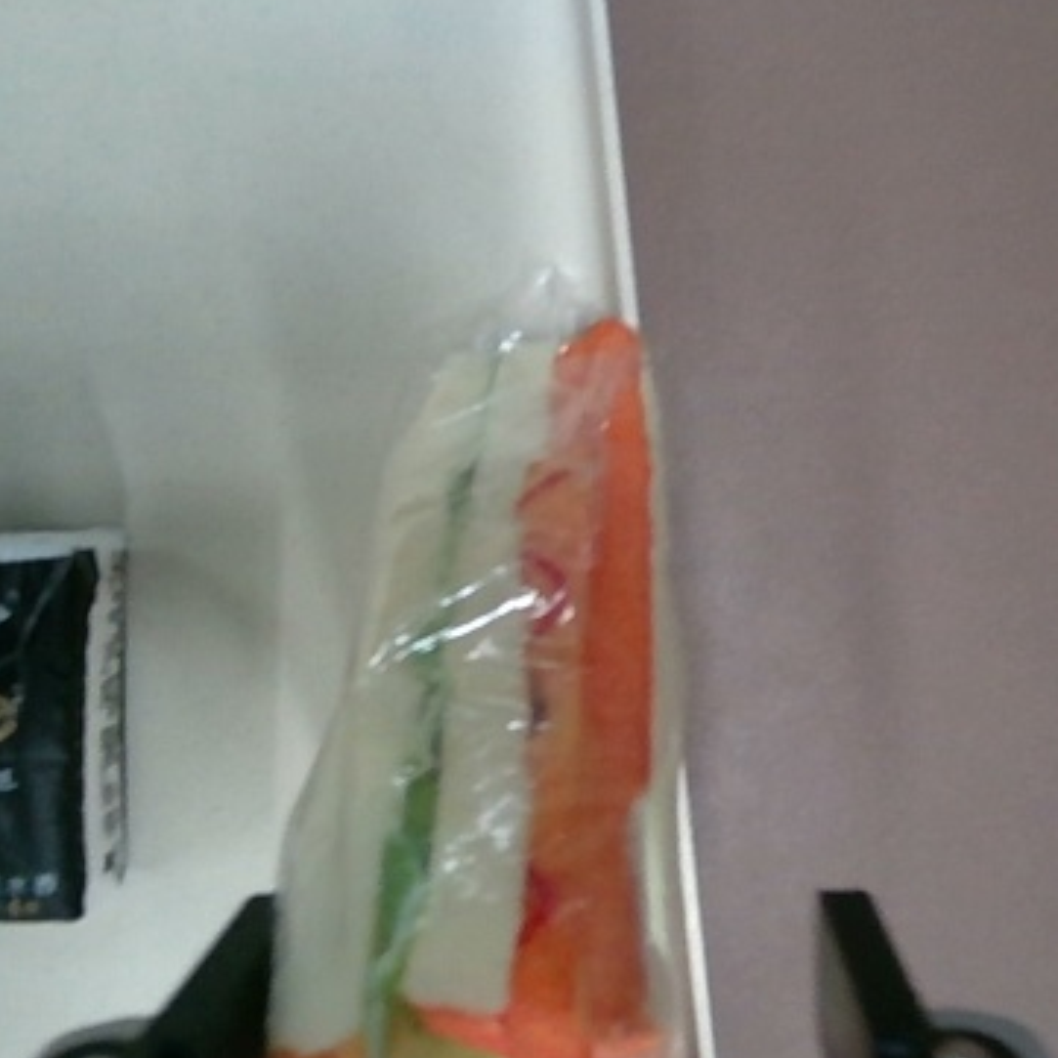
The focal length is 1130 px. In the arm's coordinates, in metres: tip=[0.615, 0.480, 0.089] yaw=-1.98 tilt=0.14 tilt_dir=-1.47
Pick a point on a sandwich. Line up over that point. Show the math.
Sandwich: at (514, 737)
Spot straight below the gripper: (569, 923)
Gap right in the picture ≈ -0.007 m
Gap up in the picture ≈ 0.029 m
Picture right, in the arm's axes = (cos(yaw), sin(yaw)) = (cos(-1.98), sin(-1.98)) = (-0.398, -0.917)
Picture up, in the arm's axes = (-sin(yaw), cos(yaw)) = (0.917, -0.398)
Move = gap right × picture right + gap up × picture up = -0.007 × (-0.398, -0.917) + 0.029 × (0.917, -0.398) = (0.029, -0.005) m
New position = tip + move = (0.615, 0.480) + (0.029, -0.005) = (0.644, 0.475) m
Distance to move = √(0.029² + (-0.005)²) = 0.029 m
Already lined up (within 0.02 m)? 0.029 ≥ 0.02, so no
